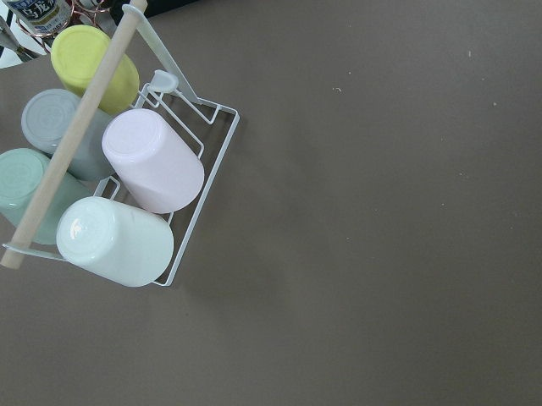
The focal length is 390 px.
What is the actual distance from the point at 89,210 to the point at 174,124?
21.9 cm

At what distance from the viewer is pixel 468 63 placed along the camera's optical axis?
48.1 cm

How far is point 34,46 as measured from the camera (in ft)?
1.994

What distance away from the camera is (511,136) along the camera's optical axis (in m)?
0.455

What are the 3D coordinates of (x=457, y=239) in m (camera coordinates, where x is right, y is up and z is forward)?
(0.206, -0.038, 0.436)

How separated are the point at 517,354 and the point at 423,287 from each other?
0.112 m

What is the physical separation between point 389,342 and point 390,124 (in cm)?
25.0

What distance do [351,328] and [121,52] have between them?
35.4 cm

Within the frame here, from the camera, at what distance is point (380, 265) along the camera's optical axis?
17.27 inches

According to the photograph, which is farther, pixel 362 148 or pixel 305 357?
pixel 362 148

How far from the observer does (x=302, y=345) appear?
1.406ft

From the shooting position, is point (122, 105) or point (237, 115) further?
point (237, 115)

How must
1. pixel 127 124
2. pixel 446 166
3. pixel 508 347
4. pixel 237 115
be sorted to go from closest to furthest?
1. pixel 127 124
2. pixel 508 347
3. pixel 446 166
4. pixel 237 115

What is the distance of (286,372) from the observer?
0.424 metres

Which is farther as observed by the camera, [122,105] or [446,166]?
[446,166]

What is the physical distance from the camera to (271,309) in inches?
17.36

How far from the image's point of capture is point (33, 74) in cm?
54.9

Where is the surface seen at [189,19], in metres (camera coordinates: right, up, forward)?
(-0.113, 0.256, 0.541)

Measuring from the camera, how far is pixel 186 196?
1.246 feet

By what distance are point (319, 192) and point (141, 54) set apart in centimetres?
31.1

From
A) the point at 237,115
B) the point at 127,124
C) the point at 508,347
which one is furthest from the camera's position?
the point at 237,115

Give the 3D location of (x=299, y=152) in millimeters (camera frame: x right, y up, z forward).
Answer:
(34, 64, 479)

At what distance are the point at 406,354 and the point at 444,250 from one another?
0.120 meters
